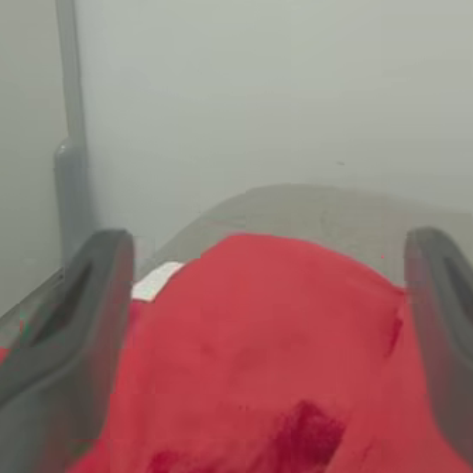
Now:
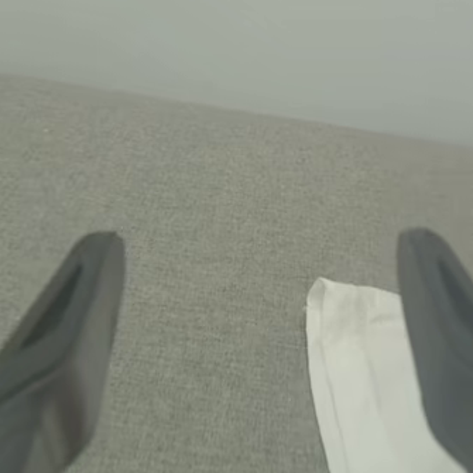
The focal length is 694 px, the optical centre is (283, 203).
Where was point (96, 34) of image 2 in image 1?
out of view
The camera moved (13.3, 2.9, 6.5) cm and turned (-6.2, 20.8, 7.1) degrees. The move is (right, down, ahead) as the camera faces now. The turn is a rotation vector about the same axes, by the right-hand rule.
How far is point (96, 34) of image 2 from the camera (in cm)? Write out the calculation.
In image 1: out of view, so can't triangulate
Estimated depth: about 58.9 cm
